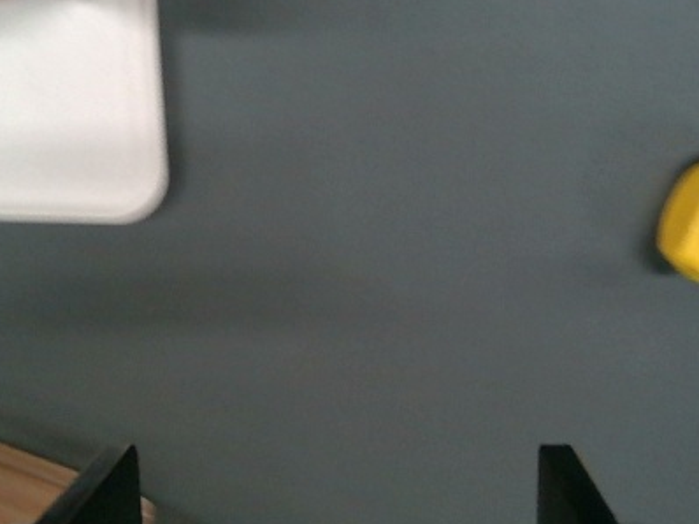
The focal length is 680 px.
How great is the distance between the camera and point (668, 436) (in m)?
0.496

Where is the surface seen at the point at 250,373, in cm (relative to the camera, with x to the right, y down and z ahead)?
(-6.8, 7.6, 47.4)

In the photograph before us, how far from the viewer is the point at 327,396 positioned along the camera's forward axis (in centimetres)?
48.2

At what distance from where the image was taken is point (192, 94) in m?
0.401

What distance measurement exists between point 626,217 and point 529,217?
6.3 cm

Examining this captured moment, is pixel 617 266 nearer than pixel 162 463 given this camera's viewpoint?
Yes

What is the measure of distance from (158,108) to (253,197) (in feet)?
0.255

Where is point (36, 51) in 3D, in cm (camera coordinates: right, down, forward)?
(-18.2, -12.2, 39.1)

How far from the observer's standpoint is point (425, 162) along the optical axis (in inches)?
16.41

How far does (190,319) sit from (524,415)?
0.244 m

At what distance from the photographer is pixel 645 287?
0.450 metres

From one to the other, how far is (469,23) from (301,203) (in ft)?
0.488

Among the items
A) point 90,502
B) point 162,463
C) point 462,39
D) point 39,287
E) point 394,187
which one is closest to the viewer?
point 90,502

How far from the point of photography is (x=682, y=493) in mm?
516

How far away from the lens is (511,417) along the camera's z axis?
48.9 centimetres

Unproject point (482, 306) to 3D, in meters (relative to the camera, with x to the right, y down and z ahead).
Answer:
(0.089, 0.030, 0.455)

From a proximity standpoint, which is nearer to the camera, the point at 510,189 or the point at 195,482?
the point at 510,189

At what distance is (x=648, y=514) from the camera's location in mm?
524

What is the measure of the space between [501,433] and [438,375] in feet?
0.227

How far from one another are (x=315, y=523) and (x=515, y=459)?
159mm

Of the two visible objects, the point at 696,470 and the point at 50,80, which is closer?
the point at 50,80

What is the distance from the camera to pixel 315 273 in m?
0.446

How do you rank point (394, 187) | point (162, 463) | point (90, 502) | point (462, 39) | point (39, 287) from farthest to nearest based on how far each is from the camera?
point (162, 463) > point (39, 287) > point (394, 187) > point (462, 39) > point (90, 502)
